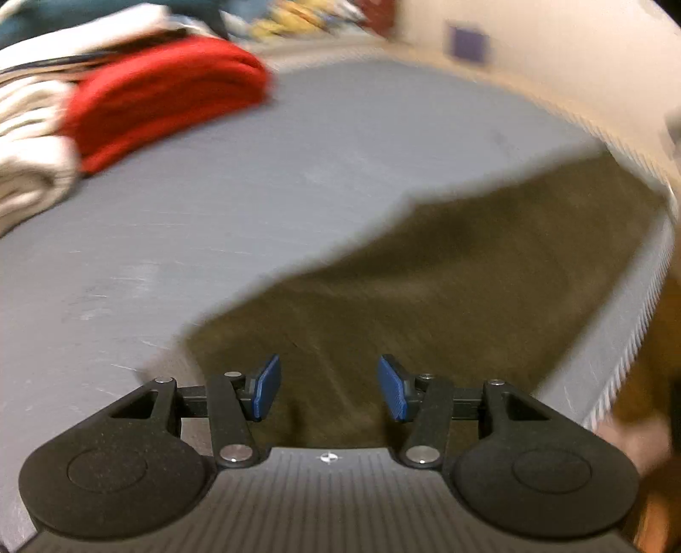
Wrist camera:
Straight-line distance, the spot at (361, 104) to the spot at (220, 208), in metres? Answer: ~0.521 metres
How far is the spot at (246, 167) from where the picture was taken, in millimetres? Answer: ~452 millimetres
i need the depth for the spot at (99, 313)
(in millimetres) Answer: ~260 millimetres
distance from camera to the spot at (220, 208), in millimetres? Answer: ~369 millimetres
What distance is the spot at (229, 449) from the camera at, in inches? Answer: ~2.4 inches
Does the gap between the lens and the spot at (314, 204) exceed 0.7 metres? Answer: Nope
